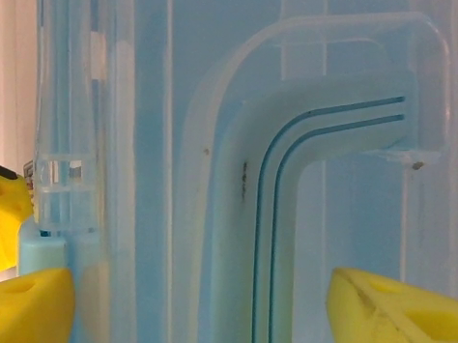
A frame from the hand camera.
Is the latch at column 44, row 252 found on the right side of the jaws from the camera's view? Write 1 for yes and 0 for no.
0
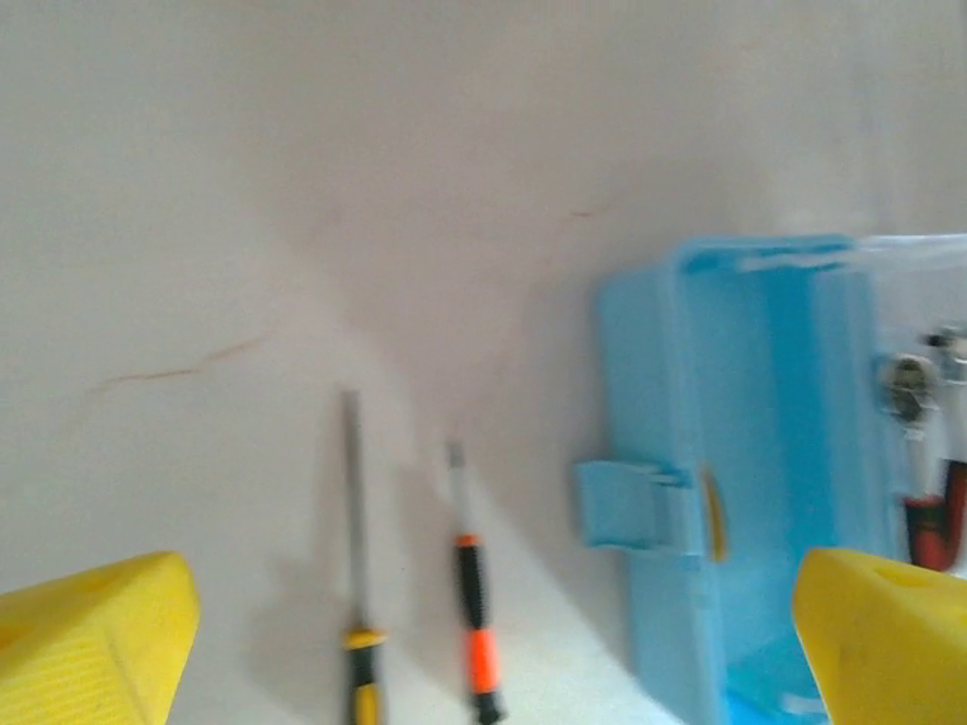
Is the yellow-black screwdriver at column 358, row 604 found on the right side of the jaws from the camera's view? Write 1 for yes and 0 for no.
0
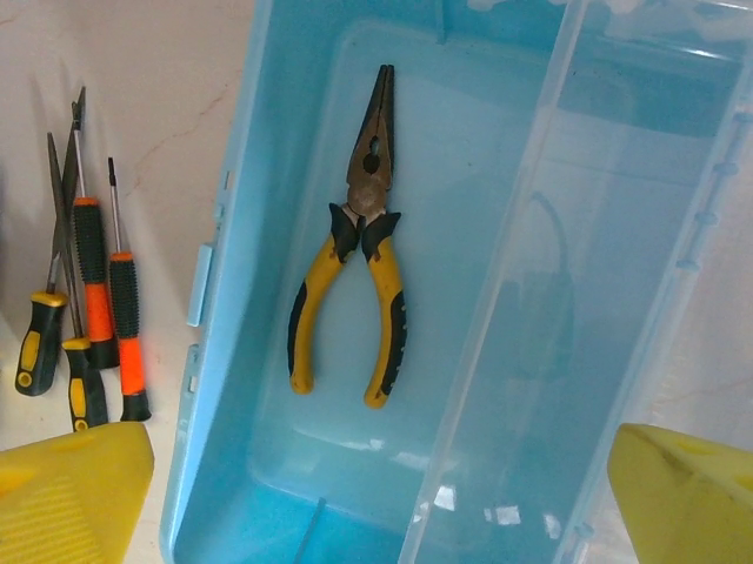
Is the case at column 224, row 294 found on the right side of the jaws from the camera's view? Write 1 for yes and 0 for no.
0
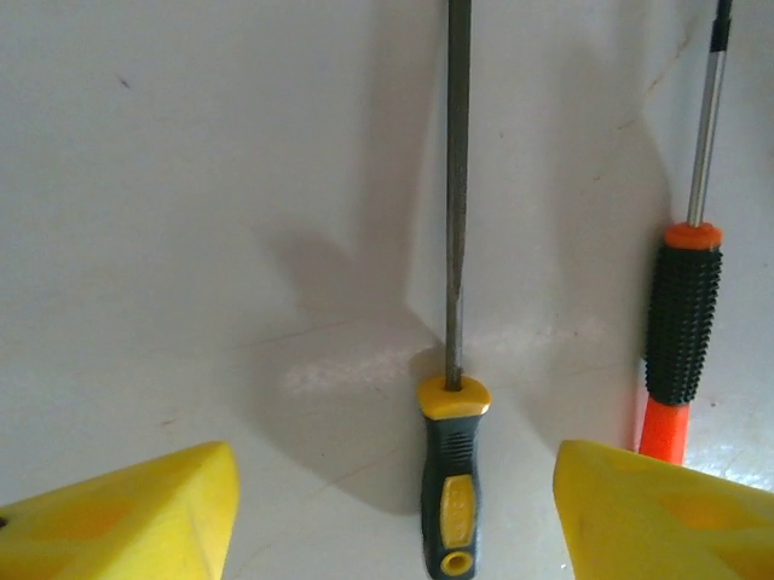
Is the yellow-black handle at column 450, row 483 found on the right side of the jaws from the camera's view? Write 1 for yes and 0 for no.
1
